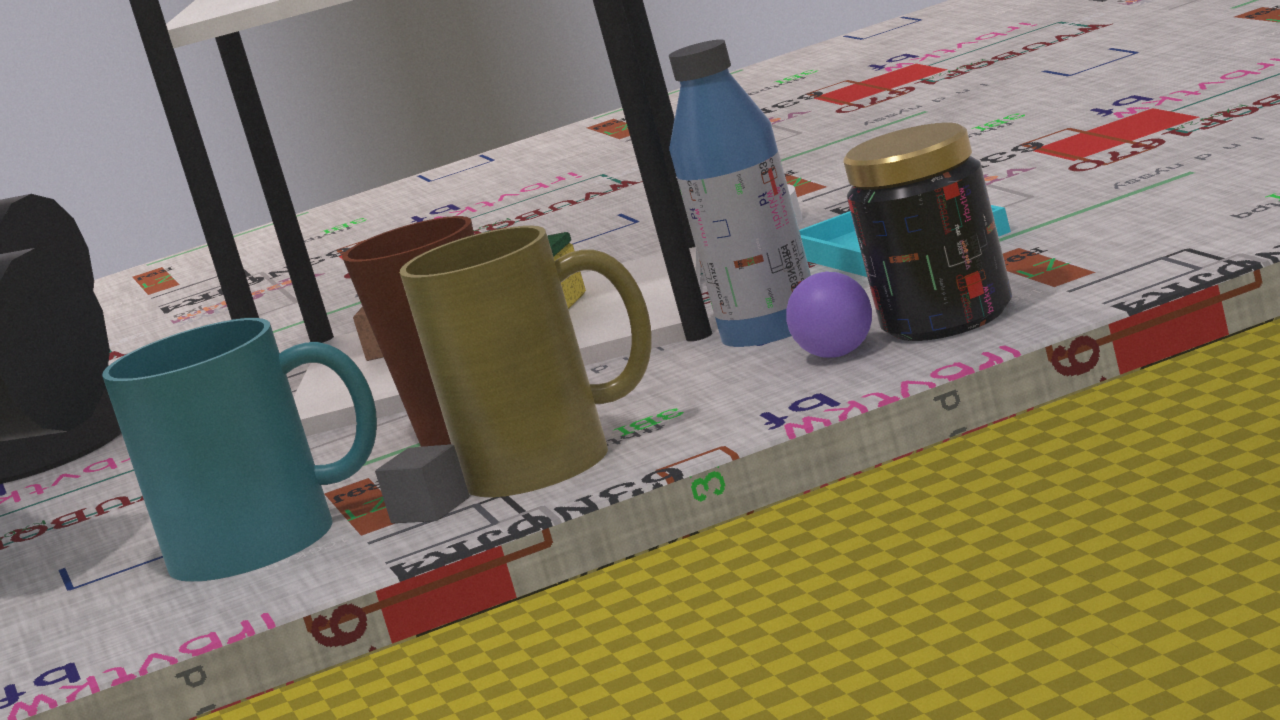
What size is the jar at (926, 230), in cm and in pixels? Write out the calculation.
True size ≈ 10.7 cm
Opposite edges: (901, 129), (952, 335)
Apparent size = √((952 - 901)² + (335 - 129)²) = 212 px
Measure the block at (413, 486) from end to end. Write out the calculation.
True size ≈ 3.8 cm
Opposite edges: (383, 496), (461, 472)
Apparent size = √((461 - 383)² + (496 - 472)²) = 82 px
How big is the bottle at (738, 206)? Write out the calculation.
True size ≈ 15.9 cm
Opposite edges: (695, 44), (774, 340)
Apparent size = √((774 - 695)² + (340 - 44)²) = 306 px
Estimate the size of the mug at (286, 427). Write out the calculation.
True size ≈ 11.7 cm
Opposite edges: (137, 477), (373, 399)
Apparent size = √((373 - 137)² + (477 - 399)²) = 249 px
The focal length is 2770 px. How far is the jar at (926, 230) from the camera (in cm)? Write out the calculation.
Distance from the camera = focal length × true size / apparent size = 2770 × 10.7 / 212 = 139.8 cm
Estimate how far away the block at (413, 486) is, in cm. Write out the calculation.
Distance from the camera = focal length × true size / apparent size = 2770 × 3.8 / 82 = 128.4 cm
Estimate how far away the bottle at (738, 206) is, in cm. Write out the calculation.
Distance from the camera = focal length × true size / apparent size = 2770 × 15.9 / 306 = 143.9 cm
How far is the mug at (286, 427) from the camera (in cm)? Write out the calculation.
Distance from the camera = focal length × true size / apparent size = 2770 × 11.7 / 249 = 130.2 cm
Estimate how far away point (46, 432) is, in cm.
134.4
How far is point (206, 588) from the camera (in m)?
1.296
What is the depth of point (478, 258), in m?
1.345
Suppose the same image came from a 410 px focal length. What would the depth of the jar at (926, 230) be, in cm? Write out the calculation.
Distance from the camera = focal length × true size / apparent size = 410 × 10.7 / 212 = 20.7 cm
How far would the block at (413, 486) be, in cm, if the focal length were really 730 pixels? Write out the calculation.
Distance from the camera = focal length × true size / apparent size = 730 × 3.8 / 82 = 33.8 cm
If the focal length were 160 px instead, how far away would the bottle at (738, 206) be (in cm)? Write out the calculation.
Distance from the camera = focal length × true size / apparent size = 160 × 15.9 / 306 = 8.3 cm
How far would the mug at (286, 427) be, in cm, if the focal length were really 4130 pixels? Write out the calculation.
Distance from the camera = focal length × true size / apparent size = 4130 × 11.7 / 249 = 194.1 cm
